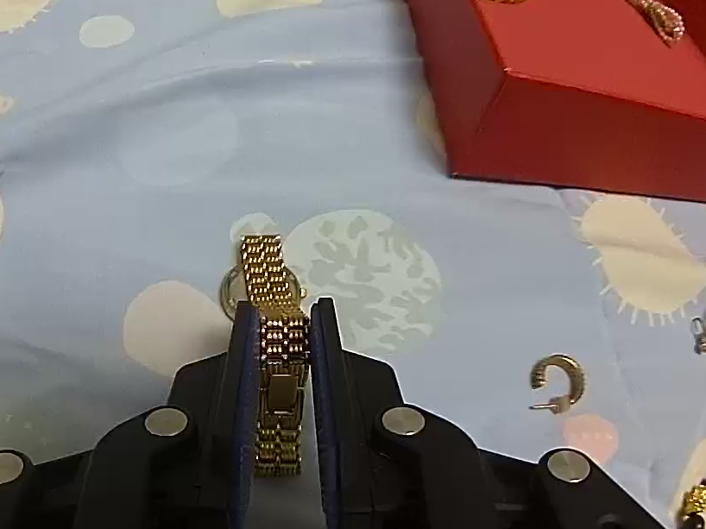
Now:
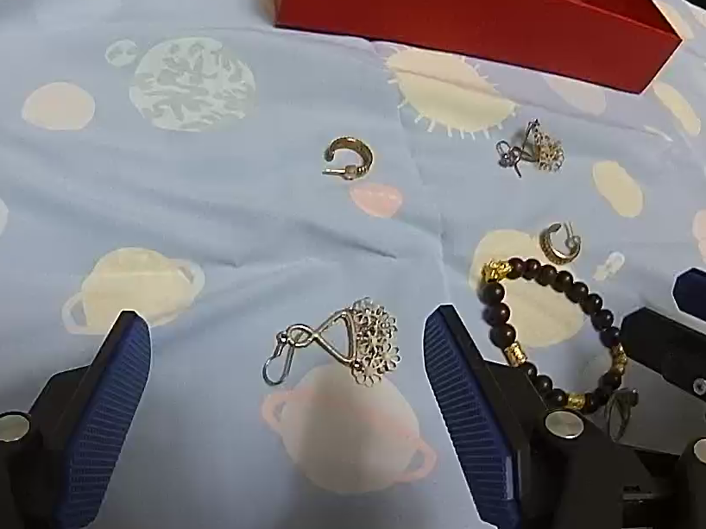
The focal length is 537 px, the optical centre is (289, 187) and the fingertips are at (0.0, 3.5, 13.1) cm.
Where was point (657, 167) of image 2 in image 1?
out of view
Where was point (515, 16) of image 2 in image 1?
[702, 150]
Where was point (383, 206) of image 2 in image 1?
[600, 450]
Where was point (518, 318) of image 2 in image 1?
out of view
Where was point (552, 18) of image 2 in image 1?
out of view
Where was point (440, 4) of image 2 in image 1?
[633, 143]
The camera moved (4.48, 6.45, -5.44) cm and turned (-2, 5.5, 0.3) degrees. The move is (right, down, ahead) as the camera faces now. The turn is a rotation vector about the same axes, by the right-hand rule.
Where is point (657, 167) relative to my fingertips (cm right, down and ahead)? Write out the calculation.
Match in image 1: out of view, so can't triangulate
Estimated depth ~ 24.5 cm
Right of the camera ~ 20.2 cm
Down from the camera ~ -1.1 cm
From the fingertips = (right, down, depth) - fingertips = (20.2, -1.1, 24.5) - (0.0, 3.5, 13.1) = (20.2, -4.6, 11.4) cm
Between the fingers? no
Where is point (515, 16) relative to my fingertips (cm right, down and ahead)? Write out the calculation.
Match in image 1: (702, 150)
Lens distortion: too large to triangulate
Estimated depth ~ 23.8 cm
Right of the camera ~ 11.1 cm
Down from the camera ~ -8.4 cm
From the fingertips = (right, down, depth) - fingertips = (11.1, -8.4, 23.8) - (0.0, 3.5, 13.1) = (11.1, -11.9, 10.7) cm
Between the fingers? no
